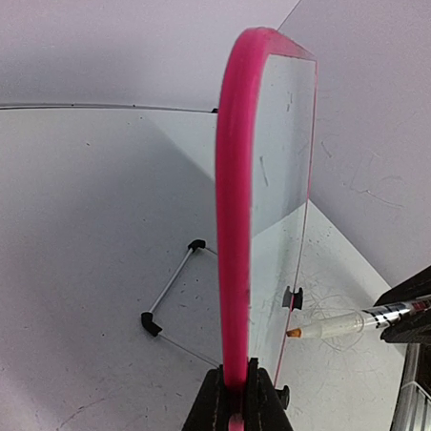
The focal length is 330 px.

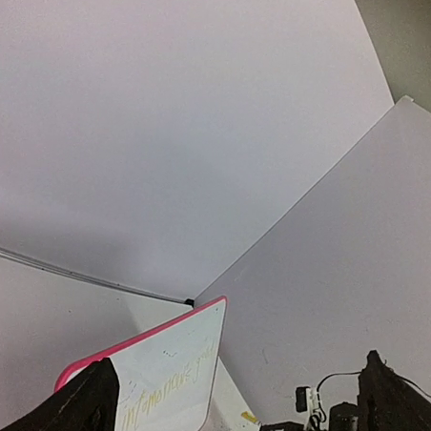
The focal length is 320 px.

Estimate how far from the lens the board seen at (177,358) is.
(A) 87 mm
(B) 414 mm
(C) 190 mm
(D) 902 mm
(B) 414 mm
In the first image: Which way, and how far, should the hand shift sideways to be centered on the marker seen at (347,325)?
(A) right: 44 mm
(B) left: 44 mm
(A) right: 44 mm
